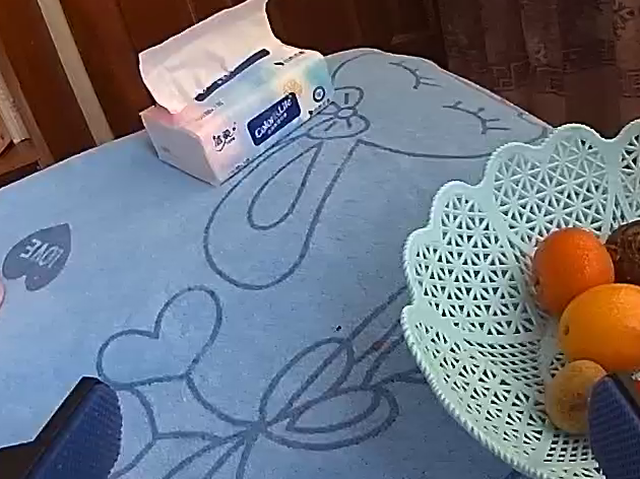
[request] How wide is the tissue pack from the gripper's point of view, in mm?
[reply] 127 millimetres.
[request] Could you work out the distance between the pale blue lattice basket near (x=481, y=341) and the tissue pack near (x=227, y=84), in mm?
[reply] 287 millimetres.
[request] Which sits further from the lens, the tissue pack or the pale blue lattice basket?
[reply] The tissue pack.
